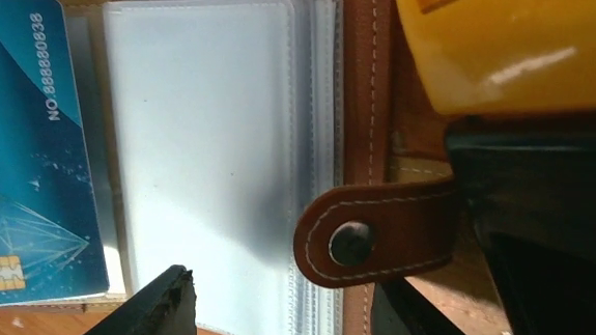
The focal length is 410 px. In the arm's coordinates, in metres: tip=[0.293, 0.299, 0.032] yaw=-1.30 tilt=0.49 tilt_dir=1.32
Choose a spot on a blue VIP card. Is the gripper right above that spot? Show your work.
Blue VIP card: at (25, 234)
Spot straight below the gripper: (296, 274)
Error right in the picture ≈ -0.074 m
Error up in the picture ≈ 0.005 m
Picture right, in the arm's axes = (cos(yaw), sin(yaw)) = (cos(-1.30), sin(-1.30)) = (0.267, -0.964)
Picture up, in the arm's axes = (-sin(yaw), cos(yaw)) = (0.964, 0.267)
Move = error right × picture right + error up × picture up = -0.074 × (0.267, -0.964) + 0.005 × (0.964, 0.267) = (-0.015, 0.073) m
New position = tip + move = (0.293, 0.299) + (-0.015, 0.073) = (0.278, 0.372) m
Length of the move = √((-0.015)² + 0.073²) = 0.075 m
Lined up (within 0.02 m)? 0.075 ≥ 0.02, so no
